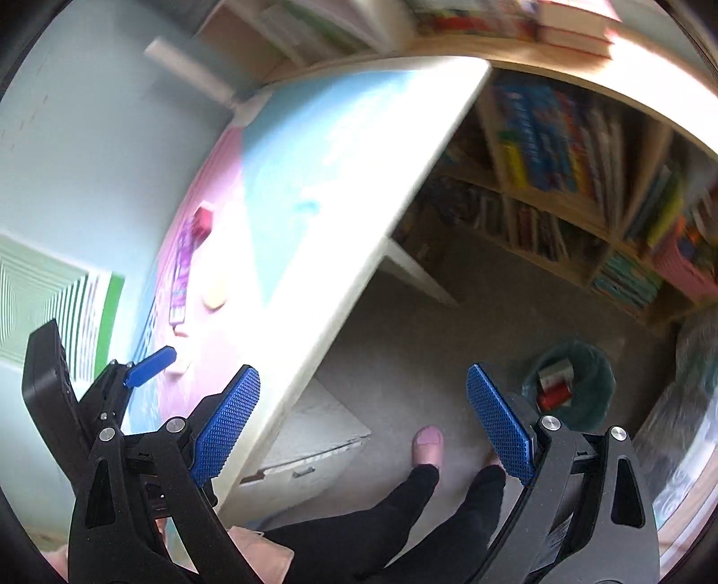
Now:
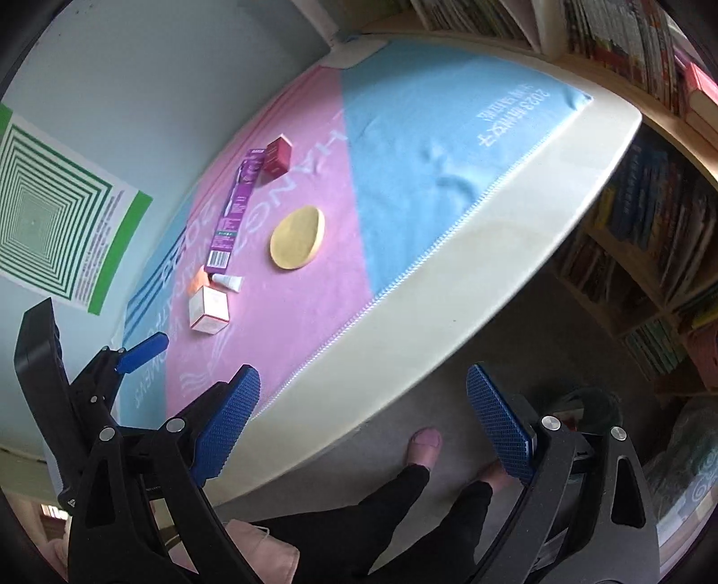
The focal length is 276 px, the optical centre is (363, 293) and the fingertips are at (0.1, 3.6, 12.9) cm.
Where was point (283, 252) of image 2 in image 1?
[211, 296]
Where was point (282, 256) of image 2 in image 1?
[211, 299]
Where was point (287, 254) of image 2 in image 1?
[213, 297]
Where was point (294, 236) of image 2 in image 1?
[216, 282]
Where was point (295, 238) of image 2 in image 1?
[216, 283]
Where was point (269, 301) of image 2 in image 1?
[210, 336]
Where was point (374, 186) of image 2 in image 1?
[260, 226]
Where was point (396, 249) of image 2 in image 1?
[274, 271]
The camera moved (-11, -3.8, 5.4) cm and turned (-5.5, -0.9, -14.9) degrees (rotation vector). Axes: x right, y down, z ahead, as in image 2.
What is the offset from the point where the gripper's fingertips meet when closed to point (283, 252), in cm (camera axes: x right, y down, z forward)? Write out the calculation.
In image 1: (211, 296)
Lens distortion: too large to triangulate
Estimated depth ≈ 29.1 cm
Right of the camera ≈ -8.7 cm
Down from the camera ≈ -4.5 cm
From the fingertips = (right, down, depth) − fingertips = (-8.7, -4.5, 29.1) − (0.1, 3.6, 12.9) = (-8.8, -8.1, 16.2) cm
Is that point where the fingertips would close? no
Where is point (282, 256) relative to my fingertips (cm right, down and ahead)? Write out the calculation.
In image 1: (211, 299)
Lens distortion: too large to triangulate
Estimated depth ≈ 29.2 cm
Right of the camera ≈ -8.8 cm
Down from the camera ≈ -4.0 cm
From the fingertips = (right, down, depth) − fingertips = (-8.8, -4.0, 29.2) − (0.1, 3.6, 12.9) = (-8.9, -7.6, 16.3) cm
Is that point where the fingertips would close? no
